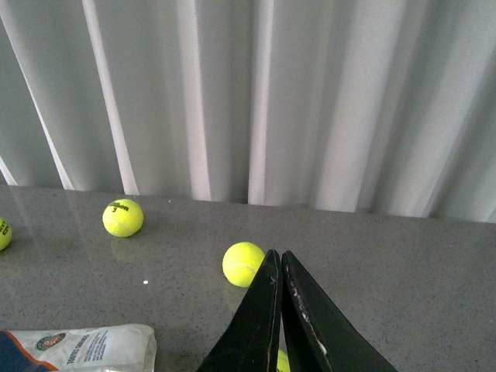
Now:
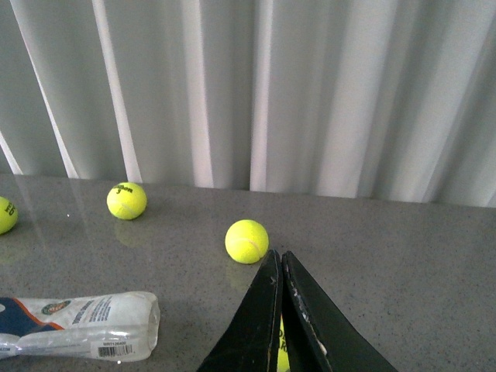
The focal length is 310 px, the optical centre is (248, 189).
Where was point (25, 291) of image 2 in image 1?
[19, 318]
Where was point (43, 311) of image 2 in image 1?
[38, 346]
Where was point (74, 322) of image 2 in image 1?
[68, 362]
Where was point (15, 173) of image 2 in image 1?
[9, 184]
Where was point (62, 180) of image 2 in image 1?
[57, 192]
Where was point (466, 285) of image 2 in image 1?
[464, 310]
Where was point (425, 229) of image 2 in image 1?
[425, 247]
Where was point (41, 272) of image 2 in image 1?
[36, 296]
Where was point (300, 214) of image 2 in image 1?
[298, 230]
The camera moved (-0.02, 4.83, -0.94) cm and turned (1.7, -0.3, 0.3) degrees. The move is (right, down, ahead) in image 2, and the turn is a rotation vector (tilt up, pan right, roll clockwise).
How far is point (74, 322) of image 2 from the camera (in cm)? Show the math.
Match in image 1: (68, 362)
Lens distortion: small
Without the rotation = (68, 362) rotated by (-1.7, 0.3, -0.3) degrees = (68, 375)
Parallax in y = 375 - 322 = 53 px
Pixels from centre = 375 - 189 = 186 px
Depth = (focal length * move down - pixels from centre * move ahead) / parallax = (310 * 4.83 - 186 * (-0.94)) / 53 = (1497.3 - (-174.84)) / 53 = 1672.14 / 53 = 31.5 cm
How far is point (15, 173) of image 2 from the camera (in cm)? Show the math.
Match in image 1: (9, 184)
Lens distortion: small
Without the rotation = (9, 184) rotated by (-1.7, 0.3, -0.3) degrees = (12, 194)
Parallax in y = 194 - 173 = 21 px
Pixels from centre = 194 - 189 = 5 px
Depth = (focal length * move down - pixels from centre * move ahead) / parallax = (310 * 4.83 - 5 * (-0.94)) / 21 = (1497.3 - (-4.7)) / 21 = 1502 / 21 = 71.5 cm
